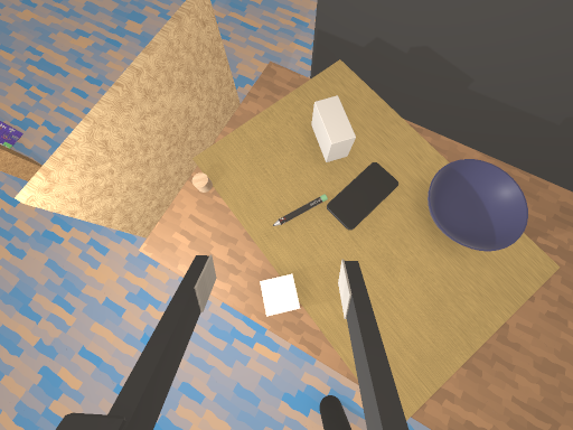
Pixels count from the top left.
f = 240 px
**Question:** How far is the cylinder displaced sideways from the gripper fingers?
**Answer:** 18.6 cm to the left.

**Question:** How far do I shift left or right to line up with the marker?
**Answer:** 2.1 cm to the right.

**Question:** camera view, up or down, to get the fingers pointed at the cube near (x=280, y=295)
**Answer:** Down.

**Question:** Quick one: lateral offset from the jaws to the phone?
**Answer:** 14.7 cm to the right.

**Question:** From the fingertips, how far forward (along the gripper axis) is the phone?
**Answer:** 36.2 cm.

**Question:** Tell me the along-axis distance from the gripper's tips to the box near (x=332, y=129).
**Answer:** 39.2 cm.

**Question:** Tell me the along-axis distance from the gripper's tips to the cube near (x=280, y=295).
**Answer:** 18.1 cm.

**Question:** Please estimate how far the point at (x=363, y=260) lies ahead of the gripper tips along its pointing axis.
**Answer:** 27.1 cm.

